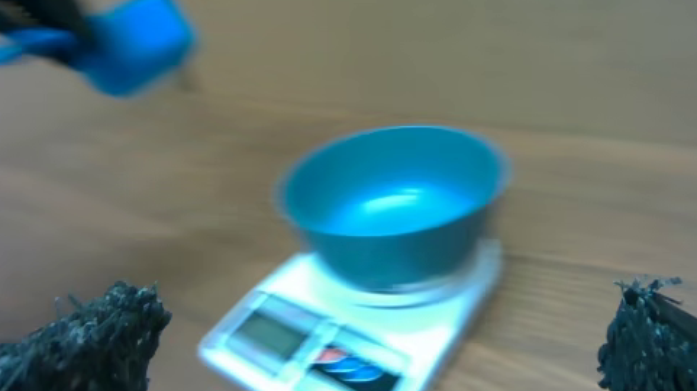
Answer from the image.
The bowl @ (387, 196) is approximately 14.7 centimetres in width.
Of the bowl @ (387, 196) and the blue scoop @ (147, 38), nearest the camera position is the blue scoop.
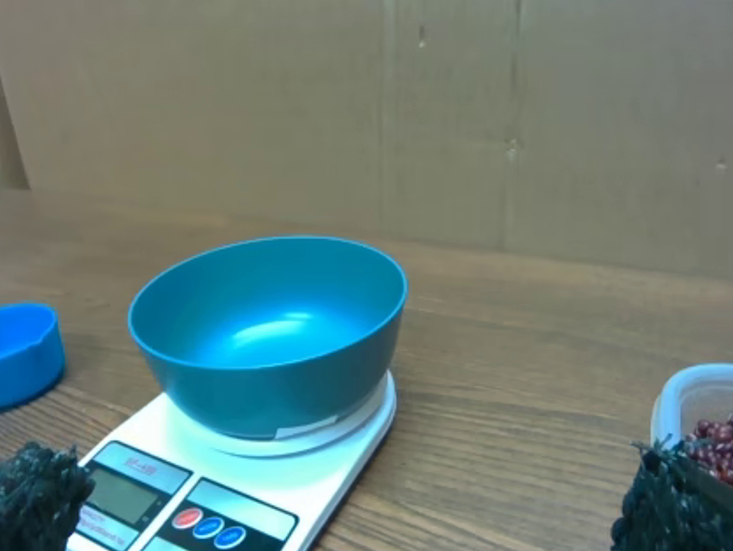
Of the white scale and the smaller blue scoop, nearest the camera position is the white scale.
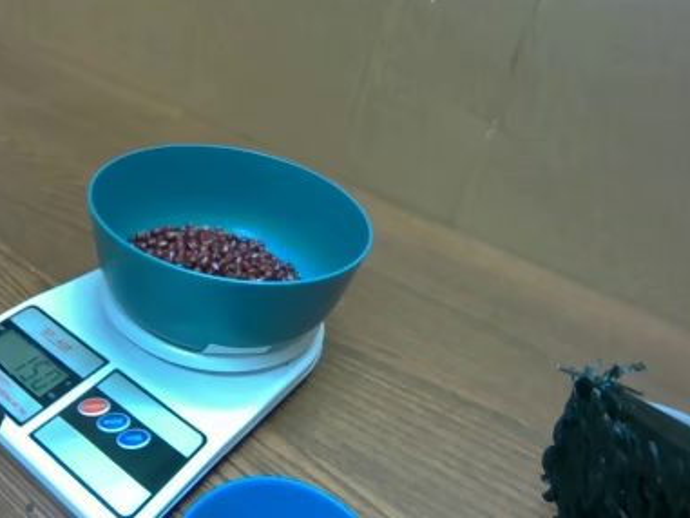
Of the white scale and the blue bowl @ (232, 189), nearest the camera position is the white scale.
